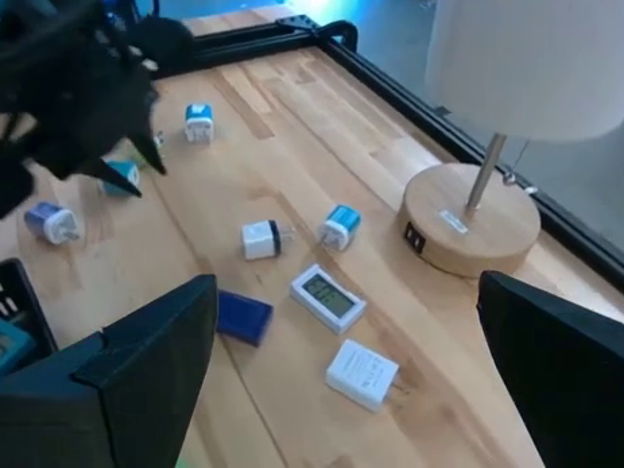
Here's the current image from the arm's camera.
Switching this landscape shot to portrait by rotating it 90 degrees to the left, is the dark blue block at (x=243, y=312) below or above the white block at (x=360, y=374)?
Below
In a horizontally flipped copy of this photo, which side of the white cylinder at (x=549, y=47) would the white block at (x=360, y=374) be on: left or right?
Right
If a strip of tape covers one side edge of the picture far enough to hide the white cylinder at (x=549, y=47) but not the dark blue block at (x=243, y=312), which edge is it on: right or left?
Right
